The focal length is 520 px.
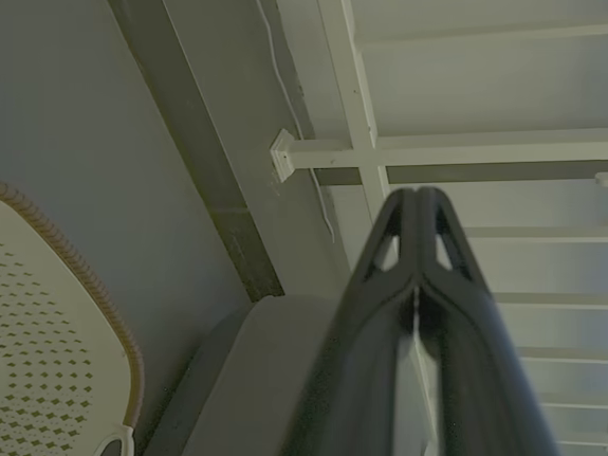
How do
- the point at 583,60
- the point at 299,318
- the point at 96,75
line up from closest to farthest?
the point at 96,75 < the point at 299,318 < the point at 583,60

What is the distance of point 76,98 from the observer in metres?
0.629

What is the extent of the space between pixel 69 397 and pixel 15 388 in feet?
0.189

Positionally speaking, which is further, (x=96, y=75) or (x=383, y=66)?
(x=383, y=66)

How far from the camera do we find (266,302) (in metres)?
0.803

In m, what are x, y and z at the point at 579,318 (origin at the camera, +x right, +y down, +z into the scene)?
(0.663, 0.224, 1.175)

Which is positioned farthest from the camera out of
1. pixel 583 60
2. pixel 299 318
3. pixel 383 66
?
pixel 383 66

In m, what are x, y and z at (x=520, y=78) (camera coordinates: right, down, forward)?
(0.423, -0.291, 0.937)

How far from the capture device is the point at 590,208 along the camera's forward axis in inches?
39.75

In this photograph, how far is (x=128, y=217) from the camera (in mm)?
711

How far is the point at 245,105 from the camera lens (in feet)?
2.719

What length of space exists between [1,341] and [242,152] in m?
0.408

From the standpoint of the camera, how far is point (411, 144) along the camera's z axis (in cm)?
85.0

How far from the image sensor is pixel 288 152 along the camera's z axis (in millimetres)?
926

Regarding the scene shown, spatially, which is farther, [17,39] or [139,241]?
[139,241]

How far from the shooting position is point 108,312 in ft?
1.617

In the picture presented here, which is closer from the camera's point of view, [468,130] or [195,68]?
[195,68]

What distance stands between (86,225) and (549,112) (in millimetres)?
839

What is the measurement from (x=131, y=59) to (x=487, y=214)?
0.769 meters

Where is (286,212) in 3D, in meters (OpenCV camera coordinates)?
(-0.029, -0.031, 0.978)

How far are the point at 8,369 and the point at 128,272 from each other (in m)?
0.193

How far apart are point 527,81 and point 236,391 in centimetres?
75.3

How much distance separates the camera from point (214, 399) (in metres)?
0.687
